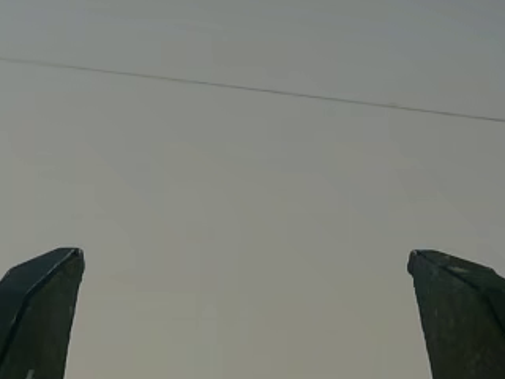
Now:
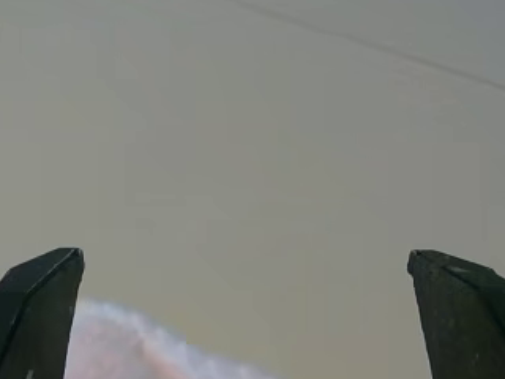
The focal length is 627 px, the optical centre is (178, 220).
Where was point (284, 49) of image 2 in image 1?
[60, 98]
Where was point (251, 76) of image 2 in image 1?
[32, 128]
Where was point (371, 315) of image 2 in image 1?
[179, 315]
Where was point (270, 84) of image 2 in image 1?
[52, 132]
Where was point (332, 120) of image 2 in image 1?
[115, 152]
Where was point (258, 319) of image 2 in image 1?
[74, 348]
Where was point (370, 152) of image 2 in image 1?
[154, 173]
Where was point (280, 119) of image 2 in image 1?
[66, 161]
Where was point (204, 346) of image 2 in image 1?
out of view
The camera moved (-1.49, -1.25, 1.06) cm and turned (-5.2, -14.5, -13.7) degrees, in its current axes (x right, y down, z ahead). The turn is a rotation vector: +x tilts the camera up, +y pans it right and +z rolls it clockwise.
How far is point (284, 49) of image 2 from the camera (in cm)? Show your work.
Match in image 1: (60, 98)
Lens distortion: small
With the camera's turn undone = (60, 98) rotated by (5.2, 14.5, 13.7) degrees = (257, 33)
Parallax in x = 257 − 284 = -27 px
Pixels from centre = 257 − 178 = 79 px
Depth = (focal length × move right − pixels from centre × move ahead) ÷ parallax = (627 × (-1.49) − 79 × 1.06) ÷ (-27) = (-934.23 − 83.74) ÷ (-27) = -1017.97 ÷ (-27) = 37.7 cm
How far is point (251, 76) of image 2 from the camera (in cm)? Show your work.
Match in image 1: (32, 128)
Lens distortion: small
With the camera's turn undone = (32, 128) rotated by (5.2, 14.5, 13.7) degrees = (223, 59)
Parallax in x = 223 − 251 = -28 px
Pixels from centre = 223 − 178 = 45 px
Depth = (focal length × move right − pixels from centre × move ahead) ÷ parallax = (627 × (-1.49) − 45 × 1.06) ÷ (-28) = (-934.23 − 47.7) ÷ (-28) = -981.93 ÷ (-28) = 35.1 cm
